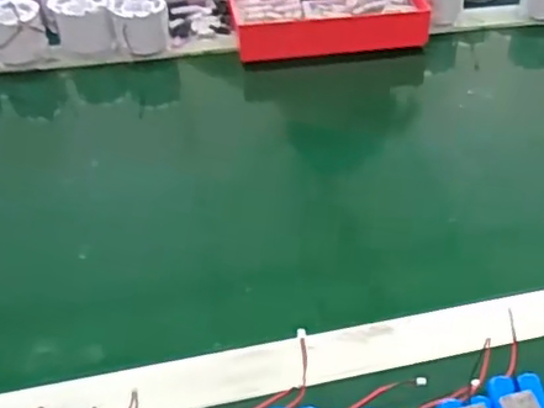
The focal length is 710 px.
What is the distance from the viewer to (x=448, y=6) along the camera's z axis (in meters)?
0.82

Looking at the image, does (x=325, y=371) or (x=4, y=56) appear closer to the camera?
(x=325, y=371)

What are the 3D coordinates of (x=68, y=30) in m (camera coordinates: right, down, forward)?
(-0.204, -0.177, 0.791)

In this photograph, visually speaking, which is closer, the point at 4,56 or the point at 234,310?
the point at 4,56

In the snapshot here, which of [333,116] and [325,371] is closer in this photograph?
[325,371]

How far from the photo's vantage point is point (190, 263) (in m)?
1.47

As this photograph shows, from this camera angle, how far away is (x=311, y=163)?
145.8cm

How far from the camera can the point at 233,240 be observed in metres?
1.48

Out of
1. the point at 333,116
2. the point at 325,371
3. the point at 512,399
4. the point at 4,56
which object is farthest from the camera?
the point at 333,116

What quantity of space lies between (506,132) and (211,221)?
2.019 feet

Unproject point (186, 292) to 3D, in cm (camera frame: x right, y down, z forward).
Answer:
(-16.3, 17.6, 142.4)

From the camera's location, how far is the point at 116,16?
77.5 centimetres

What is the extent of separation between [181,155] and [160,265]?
0.23 metres

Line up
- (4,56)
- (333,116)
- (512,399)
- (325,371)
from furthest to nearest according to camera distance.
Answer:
(333,116)
(4,56)
(325,371)
(512,399)

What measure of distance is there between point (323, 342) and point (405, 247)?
1.09m

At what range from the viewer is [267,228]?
4.985ft

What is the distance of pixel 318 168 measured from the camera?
1.48 m

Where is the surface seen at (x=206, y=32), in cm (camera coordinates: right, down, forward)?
(-7.0, -19.2, 84.0)

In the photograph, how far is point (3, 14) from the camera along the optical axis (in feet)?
2.54

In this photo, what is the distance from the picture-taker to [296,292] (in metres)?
1.51

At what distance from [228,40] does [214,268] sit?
725mm

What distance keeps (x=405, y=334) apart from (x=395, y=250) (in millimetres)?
1091

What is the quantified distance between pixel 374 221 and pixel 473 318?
1006mm
